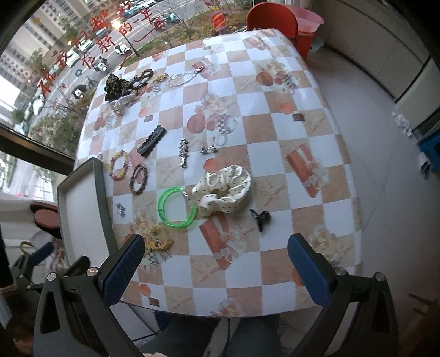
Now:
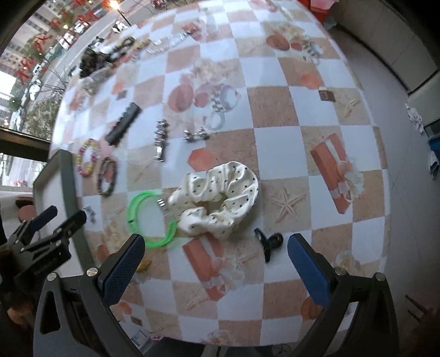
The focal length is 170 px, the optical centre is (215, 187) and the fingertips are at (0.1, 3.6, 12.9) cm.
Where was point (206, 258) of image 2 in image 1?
[216, 233]
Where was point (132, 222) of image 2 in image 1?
[160, 211]
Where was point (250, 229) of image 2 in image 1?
[247, 210]
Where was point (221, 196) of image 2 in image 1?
[227, 187]
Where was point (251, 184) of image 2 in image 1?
[246, 179]
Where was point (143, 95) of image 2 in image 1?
[166, 120]
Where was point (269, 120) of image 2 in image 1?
[257, 138]
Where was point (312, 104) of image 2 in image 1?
[287, 125]
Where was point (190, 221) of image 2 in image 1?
[208, 200]
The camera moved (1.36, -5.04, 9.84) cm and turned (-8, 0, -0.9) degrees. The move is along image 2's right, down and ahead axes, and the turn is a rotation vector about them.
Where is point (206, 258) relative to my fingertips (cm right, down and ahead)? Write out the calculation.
Same point in image 1: (216, 233)
Lens distortion: small
With the camera's turn undone = (216, 233) rotated by (8, 0, 0.9) degrees = (215, 208)
Shift in y = 208 - 258 = -50 px
Pixels from centre = 208 - 187 = 21 px
Depth = (focal length * move down - pixels from centre * move ahead) / shift = (170 * (-5.04) - 21 * 9.84) / (-50) = (-856.8 - 206.64) / (-50) = -1063.44 / (-50) = 21.3 cm
Right of the camera: about -1.2 cm
Down from the camera: about 9.4 cm
Offset = (right, down, depth) - fingertips = (-1.2, 9.4, 21.3) - (0.1, 3.6, 12.9) = (-1.3, 5.8, 8.4) cm
Is that point where the fingertips would close? no
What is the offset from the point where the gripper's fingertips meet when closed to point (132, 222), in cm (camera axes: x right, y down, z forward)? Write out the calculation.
Same point in image 1: (160, 211)
Lens distortion: significant, but it mostly cancels in the depth
With the camera's turn undone = (160, 211) rotated by (8, 0, 0.9) degrees = (160, 186)
Shift in y = 186 - 222 = -36 px
Pixels from centre = 186 - 187 = -1 px
Depth = (focal length * move down - pixels from centre * move ahead) / shift = (170 * (-5.04) - (-1) * 9.84) / (-36) = (-856.8 - (-9.84)) / (-36) = -846.96 / (-36) = 23.5 cm
Right of the camera: about -12.9 cm
Down from the camera: about 5.4 cm
Offset = (right, down, depth) - fingertips = (-12.9, 5.4, 23.5) - (0.1, 3.6, 12.9) = (-13.0, 1.8, 10.6) cm
Is that point where the fingertips would close? no
